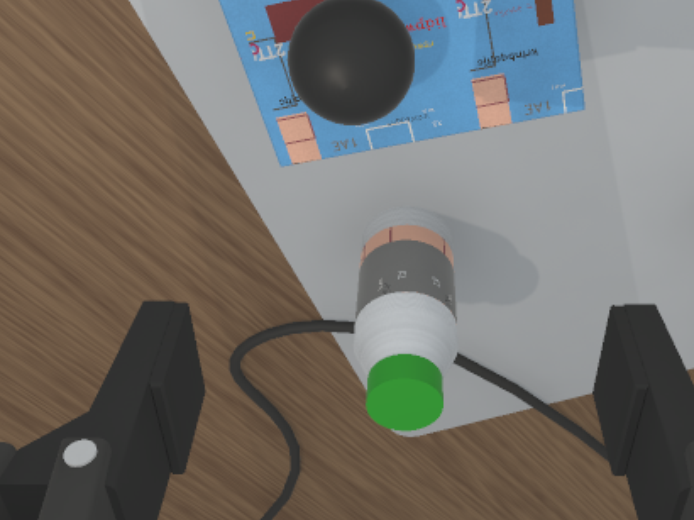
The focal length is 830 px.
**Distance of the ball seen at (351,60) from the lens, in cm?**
24.2cm

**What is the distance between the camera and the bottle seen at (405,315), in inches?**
13.1in

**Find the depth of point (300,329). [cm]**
43.6cm

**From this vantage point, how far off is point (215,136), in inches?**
14.7in

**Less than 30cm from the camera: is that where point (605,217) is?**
no

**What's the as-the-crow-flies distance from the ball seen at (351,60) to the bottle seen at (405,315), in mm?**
123mm

